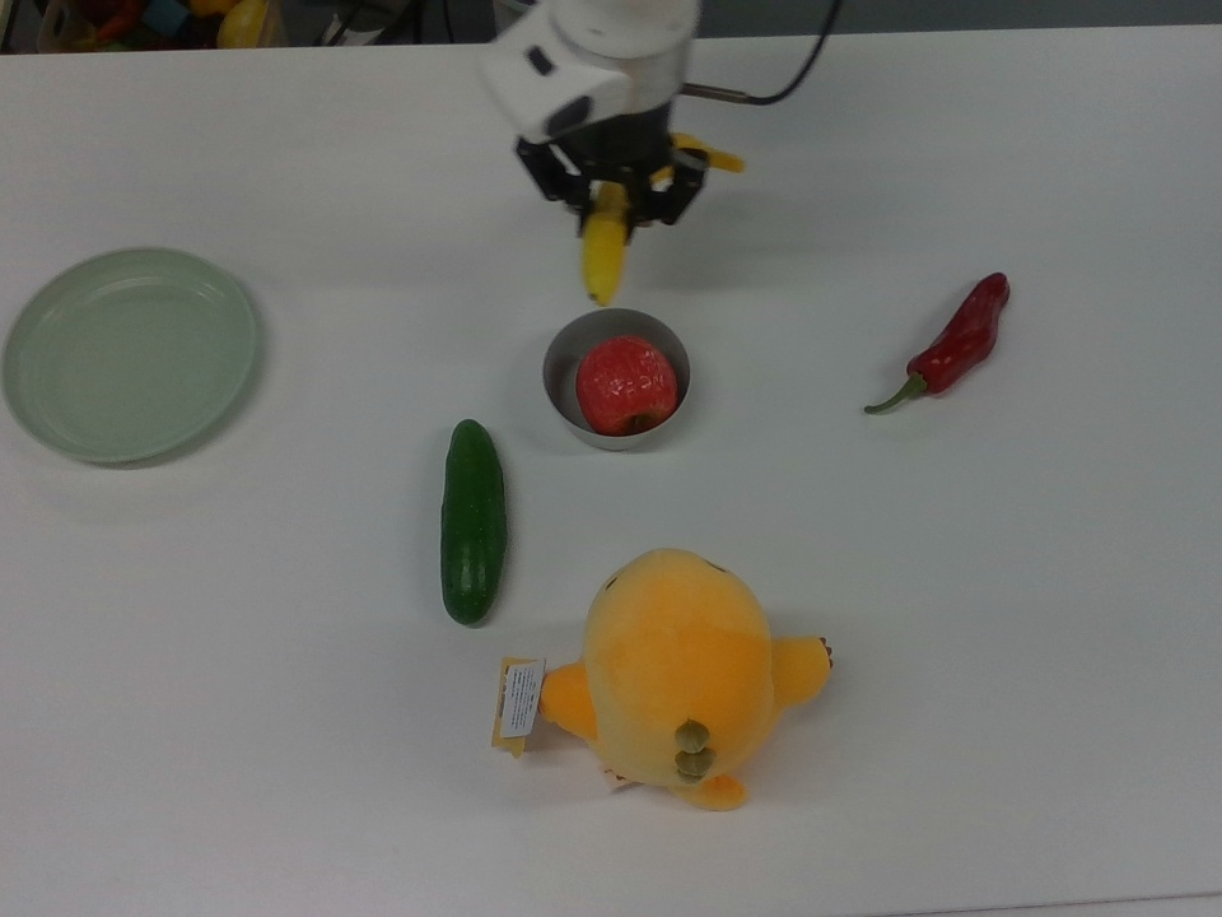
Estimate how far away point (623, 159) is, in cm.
73.9
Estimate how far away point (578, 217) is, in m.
0.844
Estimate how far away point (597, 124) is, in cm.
71.2
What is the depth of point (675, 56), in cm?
66.4
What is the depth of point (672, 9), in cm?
63.4
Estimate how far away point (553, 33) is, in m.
0.663
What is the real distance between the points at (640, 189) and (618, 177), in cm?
1.8
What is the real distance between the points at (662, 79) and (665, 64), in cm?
1.3
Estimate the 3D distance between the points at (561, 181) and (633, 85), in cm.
16.5
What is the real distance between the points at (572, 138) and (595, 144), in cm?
2.0
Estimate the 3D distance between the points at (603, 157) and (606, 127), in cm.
2.7
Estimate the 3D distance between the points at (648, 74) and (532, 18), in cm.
7.7
